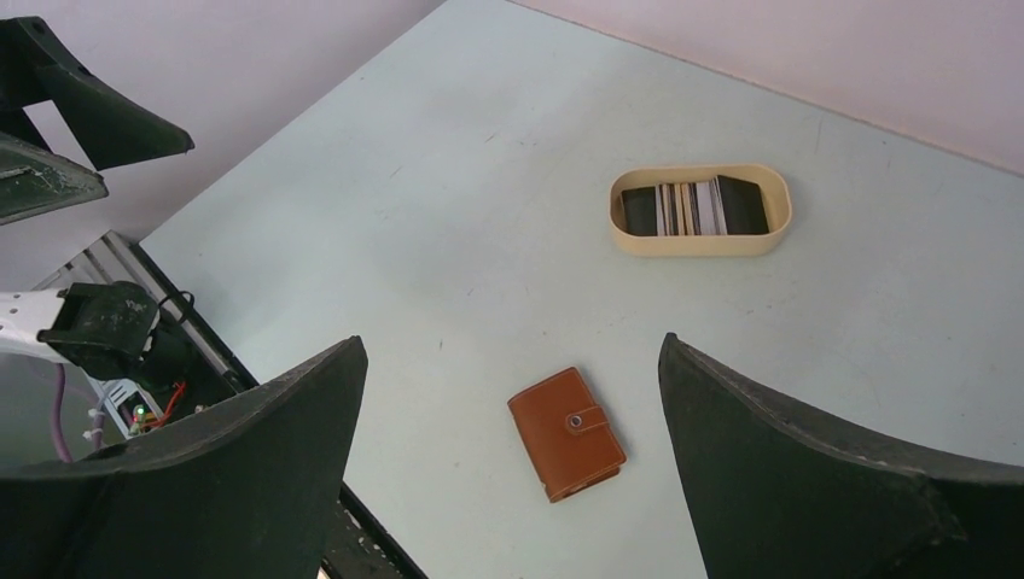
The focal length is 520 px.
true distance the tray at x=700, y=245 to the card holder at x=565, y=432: 24.4 centimetres
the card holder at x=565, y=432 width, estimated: 8.0 centimetres
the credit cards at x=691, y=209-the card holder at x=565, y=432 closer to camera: the card holder
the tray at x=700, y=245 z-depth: 55.3 centimetres
